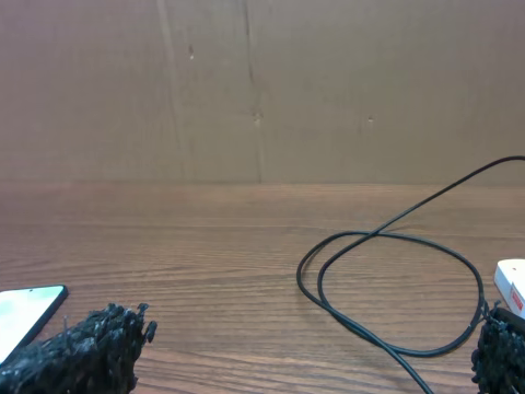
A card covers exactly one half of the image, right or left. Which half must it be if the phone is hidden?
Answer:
left
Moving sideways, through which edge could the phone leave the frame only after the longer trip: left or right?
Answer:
right
